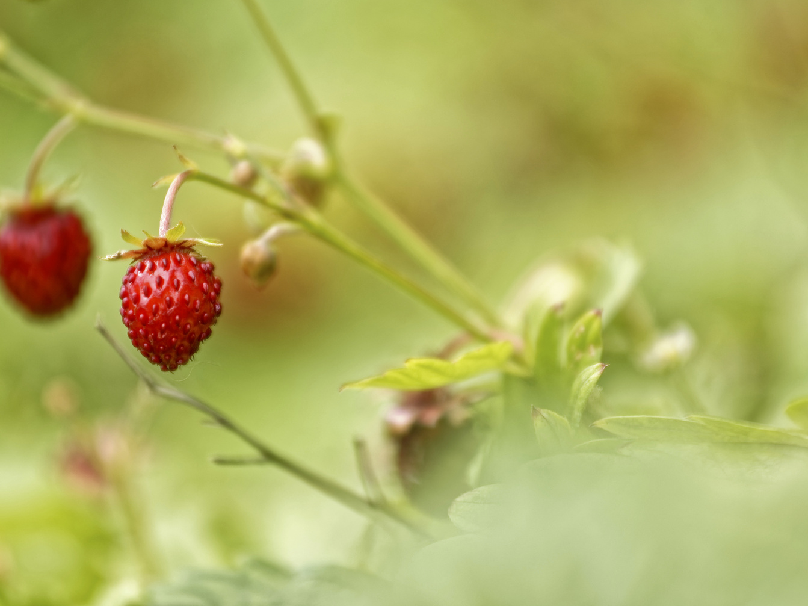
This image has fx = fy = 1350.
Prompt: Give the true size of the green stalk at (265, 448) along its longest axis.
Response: ~46 millimeters

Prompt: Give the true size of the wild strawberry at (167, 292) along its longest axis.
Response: ~22 millimeters

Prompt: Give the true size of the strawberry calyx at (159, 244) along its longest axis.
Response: ~14 millimeters

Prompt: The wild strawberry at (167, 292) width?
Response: ~11 millimeters

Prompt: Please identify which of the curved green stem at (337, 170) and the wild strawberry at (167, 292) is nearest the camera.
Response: the wild strawberry

